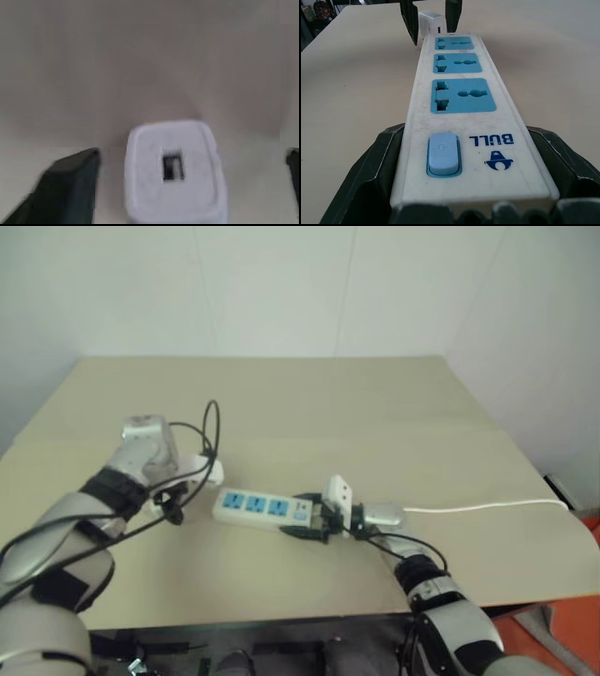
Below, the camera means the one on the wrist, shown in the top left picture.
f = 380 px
farthest of the spot at (147, 190) and the spot at (26, 130): spot at (26, 130)
farthest of the spot at (161, 216) and the spot at (232, 128): spot at (232, 128)
farthest of the spot at (224, 137) and the white charger at (172, 190): spot at (224, 137)
measured depth of the spot at (112, 106) (centimeters): 10.5
the spot at (273, 11) z distance from camera (centimeters): 9.2
true distance the spot at (26, 130) to the white charger at (172, 190) (centimeters): 4.8
